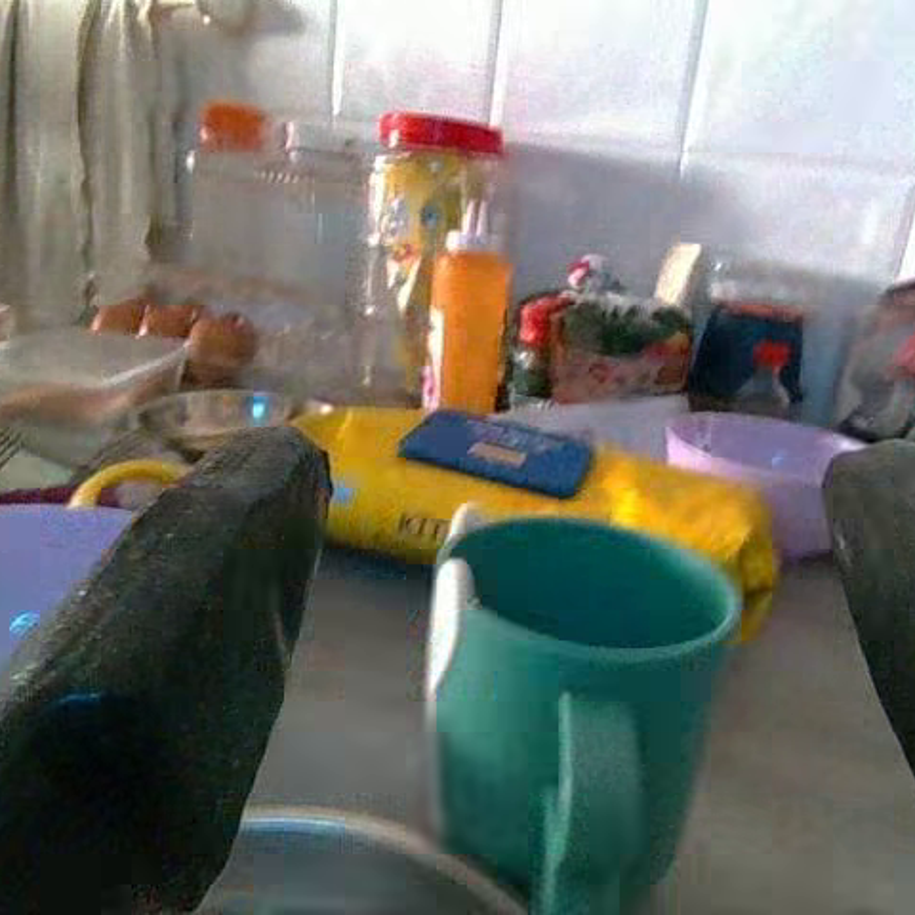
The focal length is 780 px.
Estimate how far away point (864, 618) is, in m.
0.086
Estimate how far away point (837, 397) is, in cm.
55.7
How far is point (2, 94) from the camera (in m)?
0.862
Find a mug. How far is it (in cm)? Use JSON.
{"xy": [569, 734], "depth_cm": 16.9}
